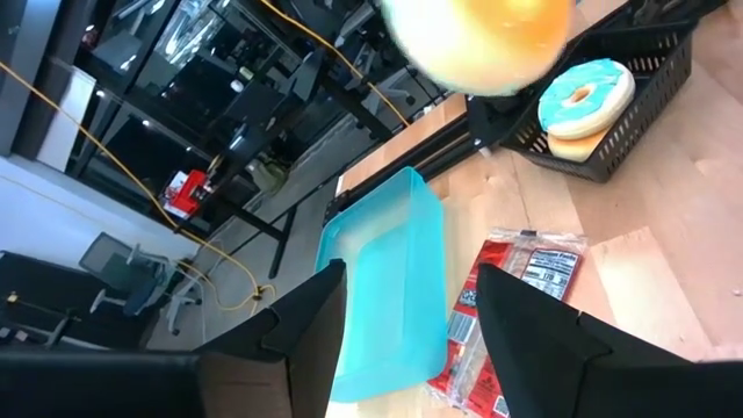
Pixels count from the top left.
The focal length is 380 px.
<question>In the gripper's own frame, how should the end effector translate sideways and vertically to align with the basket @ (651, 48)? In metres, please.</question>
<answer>right: 0.252 m, up: 0.082 m</answer>
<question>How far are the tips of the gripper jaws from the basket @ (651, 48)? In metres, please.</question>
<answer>0.393 m</answer>
